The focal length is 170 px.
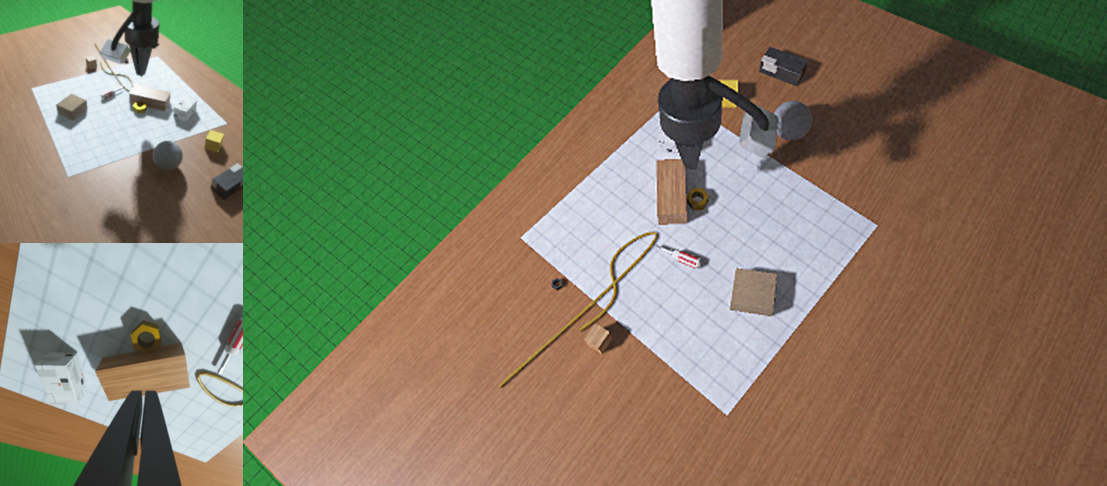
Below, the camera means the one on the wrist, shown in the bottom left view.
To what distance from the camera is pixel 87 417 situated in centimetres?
30.3

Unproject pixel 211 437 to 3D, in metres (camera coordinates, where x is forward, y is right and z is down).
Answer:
(0.282, 0.164, 0.133)

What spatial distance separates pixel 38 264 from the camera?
19.7 centimetres

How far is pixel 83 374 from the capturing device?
0.258 meters

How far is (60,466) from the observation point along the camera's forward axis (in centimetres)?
163.2

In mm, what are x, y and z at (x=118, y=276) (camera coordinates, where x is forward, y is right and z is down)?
(184, -1, -92)

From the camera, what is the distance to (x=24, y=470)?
5.687 feet

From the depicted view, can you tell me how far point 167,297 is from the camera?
0.602 ft

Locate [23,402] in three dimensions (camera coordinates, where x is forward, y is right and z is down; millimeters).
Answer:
(307, -144, 58)

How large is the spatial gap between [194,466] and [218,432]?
11.4cm

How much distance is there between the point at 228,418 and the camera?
254mm

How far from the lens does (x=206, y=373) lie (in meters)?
0.215

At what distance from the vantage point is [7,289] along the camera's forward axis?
0.218 meters
